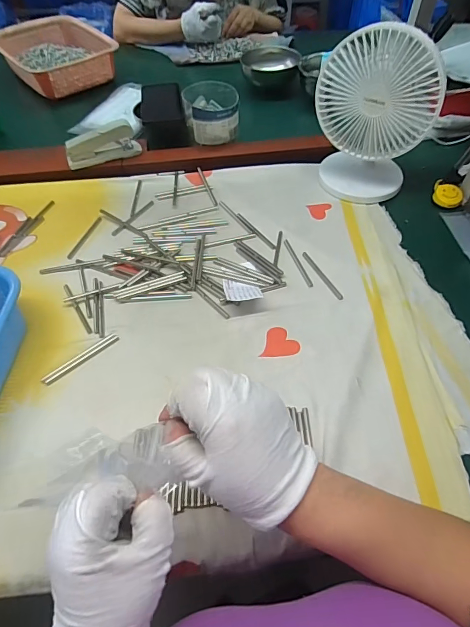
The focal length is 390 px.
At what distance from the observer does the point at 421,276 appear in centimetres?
52.8

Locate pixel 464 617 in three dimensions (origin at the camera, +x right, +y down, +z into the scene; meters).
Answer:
(0.154, 0.204, 0.265)

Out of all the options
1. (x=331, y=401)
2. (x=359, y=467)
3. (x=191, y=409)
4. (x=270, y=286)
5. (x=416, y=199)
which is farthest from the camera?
(x=416, y=199)

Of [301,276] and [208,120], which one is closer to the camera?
[301,276]

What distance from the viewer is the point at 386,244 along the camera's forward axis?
56.8cm

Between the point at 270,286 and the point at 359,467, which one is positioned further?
the point at 270,286

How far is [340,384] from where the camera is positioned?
432 mm

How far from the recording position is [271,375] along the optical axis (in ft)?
1.462

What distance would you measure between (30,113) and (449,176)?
2.815 feet

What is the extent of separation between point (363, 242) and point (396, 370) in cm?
21.0

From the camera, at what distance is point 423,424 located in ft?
1.338

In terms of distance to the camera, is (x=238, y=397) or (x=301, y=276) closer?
(x=238, y=397)

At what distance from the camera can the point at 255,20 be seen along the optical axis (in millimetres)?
1059

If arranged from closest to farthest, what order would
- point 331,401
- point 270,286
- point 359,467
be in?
point 359,467
point 331,401
point 270,286

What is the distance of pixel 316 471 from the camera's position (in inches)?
10.80

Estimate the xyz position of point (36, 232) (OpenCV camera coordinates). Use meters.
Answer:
(-0.303, -0.123, 0.601)

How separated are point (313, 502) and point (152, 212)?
490 mm

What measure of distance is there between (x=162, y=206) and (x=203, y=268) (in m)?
0.154

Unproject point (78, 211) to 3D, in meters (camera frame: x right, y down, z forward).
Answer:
(-0.246, -0.161, 0.622)

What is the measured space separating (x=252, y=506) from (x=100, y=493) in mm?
96

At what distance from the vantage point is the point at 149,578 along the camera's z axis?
240mm

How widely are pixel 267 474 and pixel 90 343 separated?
302 millimetres

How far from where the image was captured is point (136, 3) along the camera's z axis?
1.009 m
